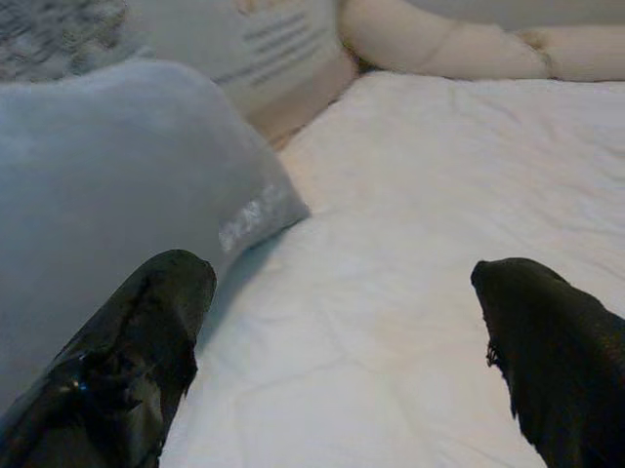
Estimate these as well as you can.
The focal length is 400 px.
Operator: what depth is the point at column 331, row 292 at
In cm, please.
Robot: 37.8 cm
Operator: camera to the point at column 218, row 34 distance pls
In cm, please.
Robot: 53.0 cm
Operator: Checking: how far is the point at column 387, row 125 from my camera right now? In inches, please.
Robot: 28.8 in
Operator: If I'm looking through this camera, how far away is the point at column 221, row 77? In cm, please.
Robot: 54.0 cm
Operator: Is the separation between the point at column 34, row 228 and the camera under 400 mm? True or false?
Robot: true
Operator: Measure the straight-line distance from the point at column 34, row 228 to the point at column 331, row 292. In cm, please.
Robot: 24.1 cm
